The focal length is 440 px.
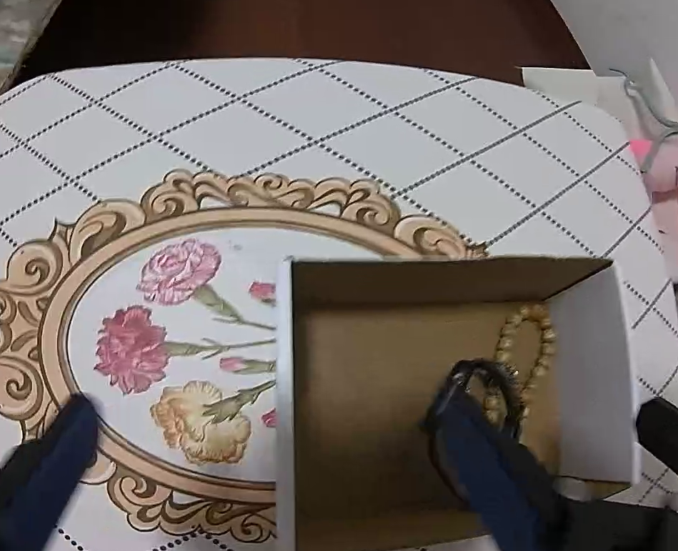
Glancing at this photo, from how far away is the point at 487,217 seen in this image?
280 millimetres

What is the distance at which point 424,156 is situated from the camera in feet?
0.942

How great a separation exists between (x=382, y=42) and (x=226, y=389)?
0.936m

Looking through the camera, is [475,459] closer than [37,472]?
No

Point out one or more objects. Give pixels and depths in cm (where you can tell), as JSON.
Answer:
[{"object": "white diamond-patterned table", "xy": [265, 130], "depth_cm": 27.5}, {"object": "gold bead bracelet", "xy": [529, 337]}, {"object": "open cardboard box", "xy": [595, 359], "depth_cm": 21.5}, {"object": "black band", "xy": [469, 376]}]

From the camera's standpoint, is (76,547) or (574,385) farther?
(574,385)

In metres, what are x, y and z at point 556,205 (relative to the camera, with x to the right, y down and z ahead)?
(0.163, -0.050, 0.294)

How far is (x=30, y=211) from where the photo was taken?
0.762 feet

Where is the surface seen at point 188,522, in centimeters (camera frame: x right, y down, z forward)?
(-7.5, 13.3, 19.7)

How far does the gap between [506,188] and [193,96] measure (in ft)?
0.747

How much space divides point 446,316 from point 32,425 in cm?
25.0

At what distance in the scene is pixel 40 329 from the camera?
213 millimetres

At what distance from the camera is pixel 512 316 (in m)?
0.251

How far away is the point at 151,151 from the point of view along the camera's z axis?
258mm

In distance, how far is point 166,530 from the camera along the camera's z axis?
0.632 feet

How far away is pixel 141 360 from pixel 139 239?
0.239 feet

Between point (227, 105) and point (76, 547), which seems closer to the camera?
point (76, 547)

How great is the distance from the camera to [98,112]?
262mm
